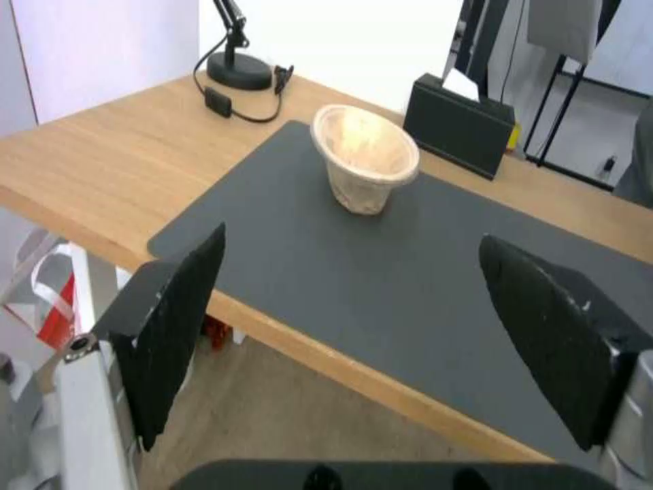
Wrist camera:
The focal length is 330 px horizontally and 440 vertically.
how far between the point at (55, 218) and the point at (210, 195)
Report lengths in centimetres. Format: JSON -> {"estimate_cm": 16.0}
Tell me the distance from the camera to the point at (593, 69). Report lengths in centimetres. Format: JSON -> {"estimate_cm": 225.7}
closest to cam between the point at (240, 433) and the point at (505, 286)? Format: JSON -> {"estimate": "point at (505, 286)"}
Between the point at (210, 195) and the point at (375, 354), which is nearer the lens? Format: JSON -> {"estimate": "point at (375, 354)"}
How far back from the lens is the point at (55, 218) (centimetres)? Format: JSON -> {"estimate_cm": 35.2}
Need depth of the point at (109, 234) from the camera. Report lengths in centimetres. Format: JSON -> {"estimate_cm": 33.9}
